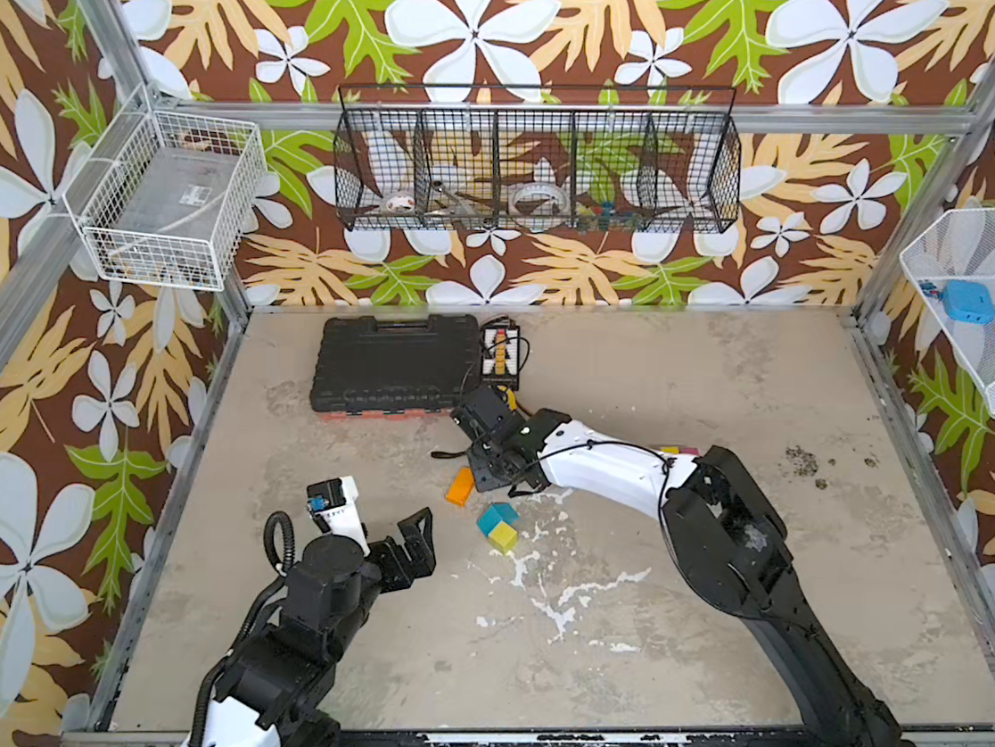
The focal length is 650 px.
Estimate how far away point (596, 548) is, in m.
0.939
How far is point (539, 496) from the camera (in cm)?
98.6
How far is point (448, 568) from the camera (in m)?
0.916
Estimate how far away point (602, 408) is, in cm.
108.3
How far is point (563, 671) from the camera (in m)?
0.834
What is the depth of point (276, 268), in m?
1.192
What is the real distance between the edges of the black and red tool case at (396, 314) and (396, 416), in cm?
21.4
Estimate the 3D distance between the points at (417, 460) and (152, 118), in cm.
61.5
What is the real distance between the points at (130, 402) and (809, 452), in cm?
102.2
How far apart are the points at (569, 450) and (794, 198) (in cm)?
67.1
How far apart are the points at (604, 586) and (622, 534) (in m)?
0.086
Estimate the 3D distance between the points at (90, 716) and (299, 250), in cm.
75.3
